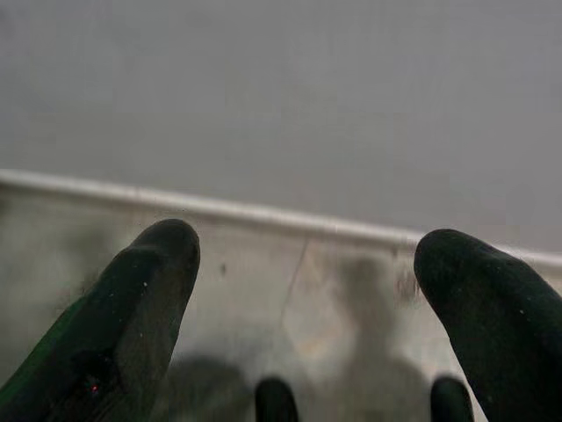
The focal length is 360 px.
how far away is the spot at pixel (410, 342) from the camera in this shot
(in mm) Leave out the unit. 676
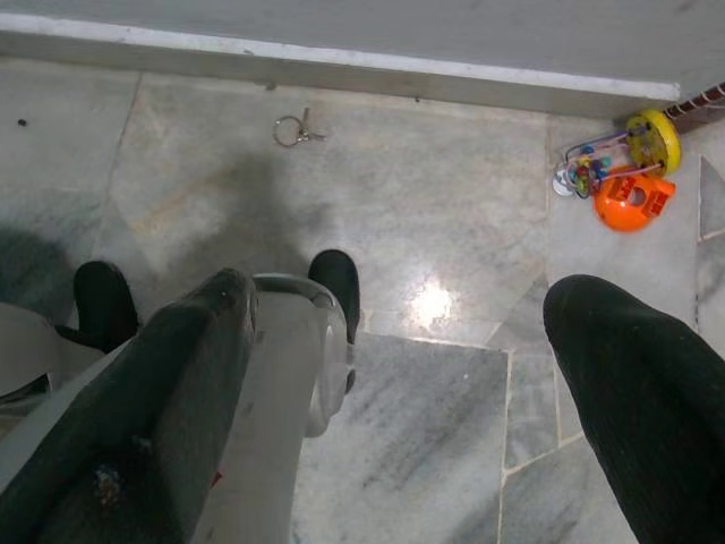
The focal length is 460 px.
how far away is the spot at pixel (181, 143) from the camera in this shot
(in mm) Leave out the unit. 623
